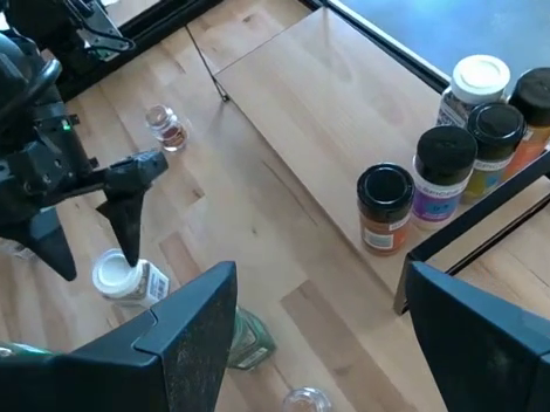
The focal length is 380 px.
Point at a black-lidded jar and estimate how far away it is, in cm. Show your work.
Pixel: (446, 148)
Edge pixels: (415, 171), (465, 183)
Apparent span = √((465 − 415)² + (183 − 171)²) = 51 px
Physical span ≈ 4.0 cm
Depth = focal length × physical span / apparent span = 380 × 4.0 / 51 = 29.8 cm
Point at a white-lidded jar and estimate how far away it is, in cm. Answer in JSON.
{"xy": [133, 286], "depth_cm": 37.6}
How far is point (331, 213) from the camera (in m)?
0.41
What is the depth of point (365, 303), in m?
0.41
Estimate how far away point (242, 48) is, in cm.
62.6
